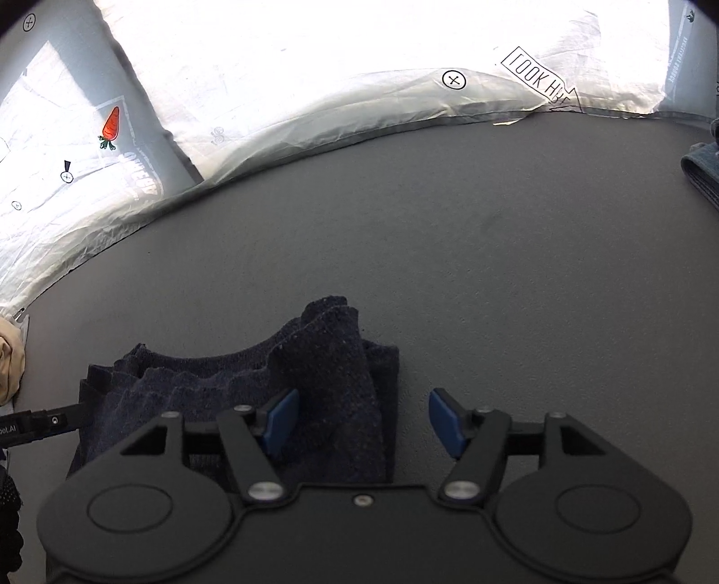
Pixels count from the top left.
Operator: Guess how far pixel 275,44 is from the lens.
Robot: 11 in
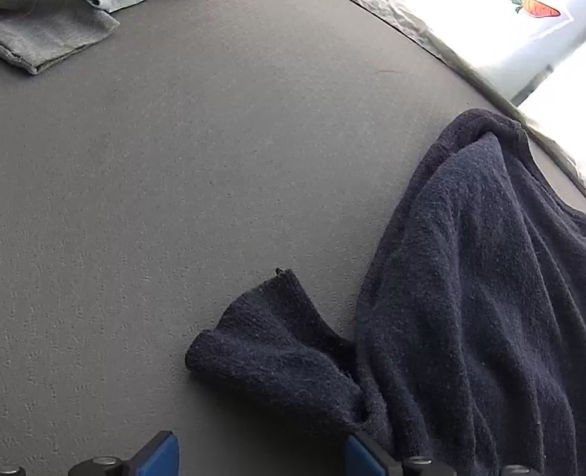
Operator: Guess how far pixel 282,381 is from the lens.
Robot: 8 in
